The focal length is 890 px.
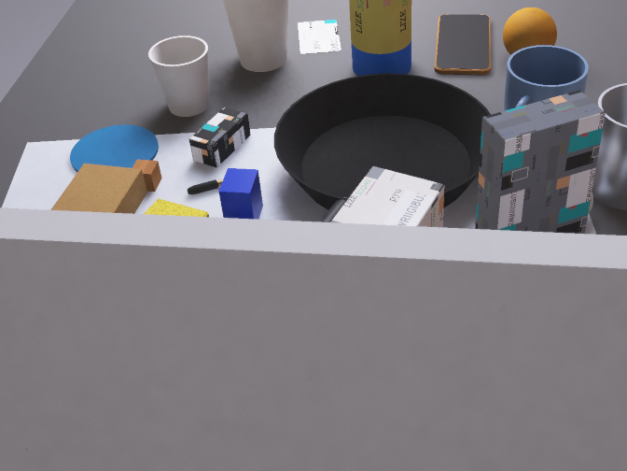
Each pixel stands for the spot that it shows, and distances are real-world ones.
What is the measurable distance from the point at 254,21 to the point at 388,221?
0.493 meters

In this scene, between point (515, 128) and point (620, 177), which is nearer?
point (515, 128)

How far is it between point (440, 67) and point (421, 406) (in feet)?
2.496

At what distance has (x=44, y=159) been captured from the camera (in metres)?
1.044

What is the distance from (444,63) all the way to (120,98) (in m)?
0.411

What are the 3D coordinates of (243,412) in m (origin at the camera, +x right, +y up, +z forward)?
(-0.035, -0.089, 0.451)

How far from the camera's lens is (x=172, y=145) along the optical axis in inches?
41.24

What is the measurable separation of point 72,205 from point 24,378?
0.485 m

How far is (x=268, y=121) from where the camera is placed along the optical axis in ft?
3.514

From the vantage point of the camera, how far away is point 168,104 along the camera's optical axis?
1.090 metres

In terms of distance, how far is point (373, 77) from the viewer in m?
1.048

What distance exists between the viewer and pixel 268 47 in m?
1.131

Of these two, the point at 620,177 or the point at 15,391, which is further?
the point at 620,177

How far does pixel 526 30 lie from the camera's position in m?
1.086

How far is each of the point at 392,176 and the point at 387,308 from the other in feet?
1.192

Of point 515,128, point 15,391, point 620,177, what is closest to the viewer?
point 15,391

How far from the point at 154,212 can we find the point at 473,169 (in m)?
0.338

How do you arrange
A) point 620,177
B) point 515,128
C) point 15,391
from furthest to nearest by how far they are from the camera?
point 620,177 > point 515,128 > point 15,391

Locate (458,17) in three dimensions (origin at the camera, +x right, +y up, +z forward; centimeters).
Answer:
(19.8, 29.7, 121.5)

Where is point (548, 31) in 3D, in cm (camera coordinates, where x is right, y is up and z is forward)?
(28.8, 25.0, 108.8)

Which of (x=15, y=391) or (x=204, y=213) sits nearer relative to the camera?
(x=15, y=391)

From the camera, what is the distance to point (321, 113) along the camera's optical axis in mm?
1036

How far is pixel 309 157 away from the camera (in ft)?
3.296
